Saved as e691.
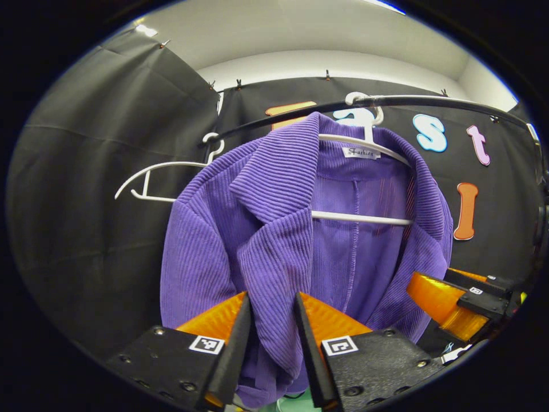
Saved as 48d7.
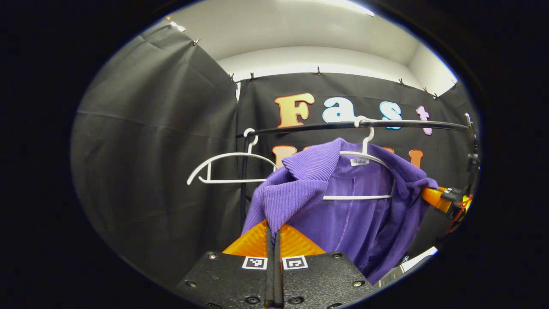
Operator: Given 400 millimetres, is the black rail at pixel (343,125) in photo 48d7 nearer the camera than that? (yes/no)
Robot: yes
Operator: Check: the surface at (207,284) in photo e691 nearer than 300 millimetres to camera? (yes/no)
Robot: yes
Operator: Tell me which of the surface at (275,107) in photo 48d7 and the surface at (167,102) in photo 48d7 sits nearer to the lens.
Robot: the surface at (167,102) in photo 48d7
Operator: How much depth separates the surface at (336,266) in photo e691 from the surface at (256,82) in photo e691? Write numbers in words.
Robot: seven hundred eleven millimetres
